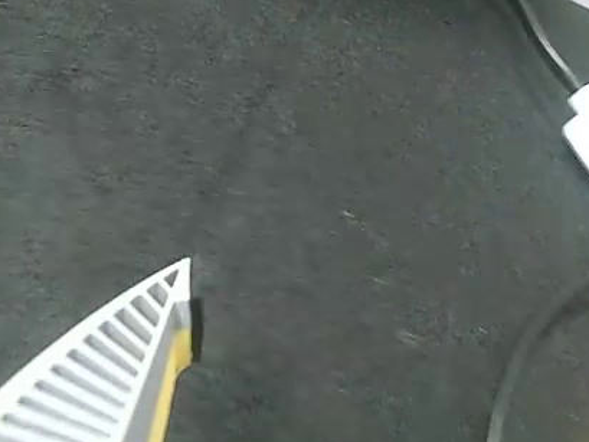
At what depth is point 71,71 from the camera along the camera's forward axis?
0.21 meters

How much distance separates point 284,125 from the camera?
22.9 centimetres

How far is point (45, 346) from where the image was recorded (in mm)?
160

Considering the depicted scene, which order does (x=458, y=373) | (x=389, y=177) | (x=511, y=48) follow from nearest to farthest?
(x=458, y=373), (x=389, y=177), (x=511, y=48)

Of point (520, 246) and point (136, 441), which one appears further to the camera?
point (520, 246)

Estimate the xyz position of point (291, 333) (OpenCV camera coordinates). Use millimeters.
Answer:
(-1, 31, 187)

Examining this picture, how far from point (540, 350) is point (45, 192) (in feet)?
0.52

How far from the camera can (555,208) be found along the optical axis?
25.2 cm

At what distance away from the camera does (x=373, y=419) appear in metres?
0.18

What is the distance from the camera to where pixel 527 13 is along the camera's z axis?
31.2 cm

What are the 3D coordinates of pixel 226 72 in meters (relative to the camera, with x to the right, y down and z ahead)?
(-0.024, -0.054, 0.234)

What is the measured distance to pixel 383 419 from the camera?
0.599 feet

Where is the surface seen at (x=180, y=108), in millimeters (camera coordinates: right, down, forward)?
(-38, -38, 217)

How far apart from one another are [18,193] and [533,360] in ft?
0.53

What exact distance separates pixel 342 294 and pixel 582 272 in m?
0.09

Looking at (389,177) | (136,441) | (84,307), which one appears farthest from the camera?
(389,177)

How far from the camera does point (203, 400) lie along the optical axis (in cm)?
16.8

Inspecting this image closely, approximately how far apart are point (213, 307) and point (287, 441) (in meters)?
0.04

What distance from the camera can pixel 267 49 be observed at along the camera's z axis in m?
0.25

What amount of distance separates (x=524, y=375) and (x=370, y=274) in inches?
2.13

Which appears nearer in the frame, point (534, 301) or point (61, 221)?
point (61, 221)

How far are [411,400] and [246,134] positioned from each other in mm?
98

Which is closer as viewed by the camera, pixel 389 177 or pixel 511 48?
pixel 389 177
